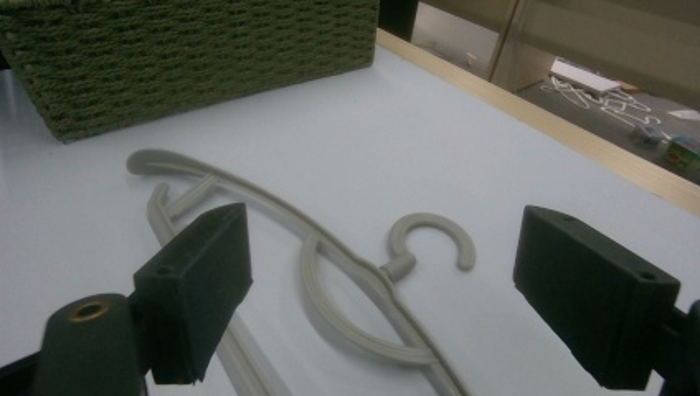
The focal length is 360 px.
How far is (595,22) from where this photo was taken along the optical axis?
1.345 m

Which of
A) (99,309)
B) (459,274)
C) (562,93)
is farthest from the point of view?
(562,93)

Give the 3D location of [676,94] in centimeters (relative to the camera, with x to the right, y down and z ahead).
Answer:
(114.9, -36.3, 125.5)

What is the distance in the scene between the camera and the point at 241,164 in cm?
32.6

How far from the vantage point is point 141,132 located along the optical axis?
0.352m

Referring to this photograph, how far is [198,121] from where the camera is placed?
0.372 meters

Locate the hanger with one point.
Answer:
[347, 263]

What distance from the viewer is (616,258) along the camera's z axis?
72mm

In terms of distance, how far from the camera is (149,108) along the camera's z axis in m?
0.358

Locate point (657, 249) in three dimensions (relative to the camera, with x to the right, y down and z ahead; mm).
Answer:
(247, 42, 286)

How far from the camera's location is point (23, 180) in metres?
0.292

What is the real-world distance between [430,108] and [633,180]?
0.229 m

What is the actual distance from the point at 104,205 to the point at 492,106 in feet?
1.455

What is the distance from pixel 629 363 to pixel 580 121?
208.5 cm

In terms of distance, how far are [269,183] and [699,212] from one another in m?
0.412

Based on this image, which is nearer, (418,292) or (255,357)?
(255,357)

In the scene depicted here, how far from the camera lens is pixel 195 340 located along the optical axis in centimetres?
6.9

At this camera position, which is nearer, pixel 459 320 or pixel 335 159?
pixel 459 320
